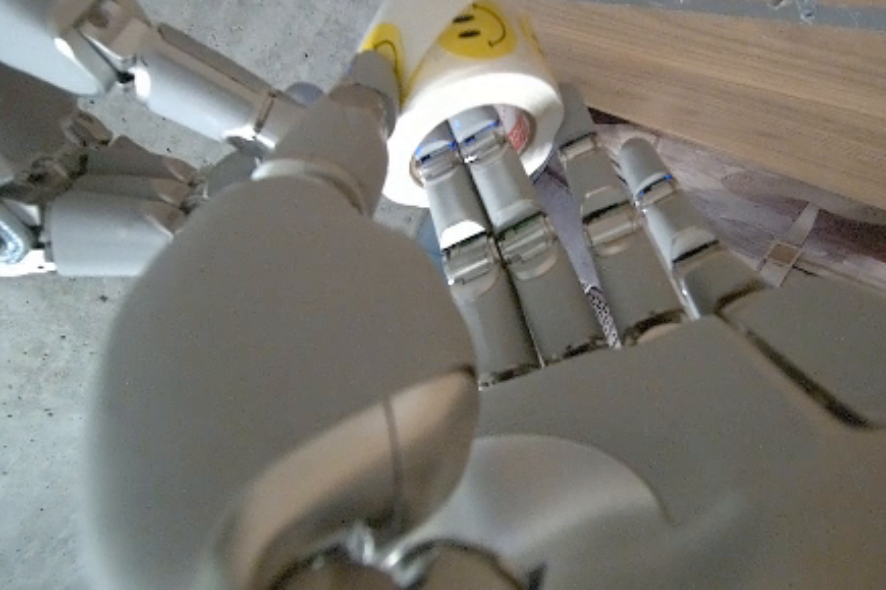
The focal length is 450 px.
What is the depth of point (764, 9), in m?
0.271
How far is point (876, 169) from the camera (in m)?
0.363
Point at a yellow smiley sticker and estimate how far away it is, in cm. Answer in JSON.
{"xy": [475, 37], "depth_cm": 13.9}
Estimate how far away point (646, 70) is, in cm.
44.1
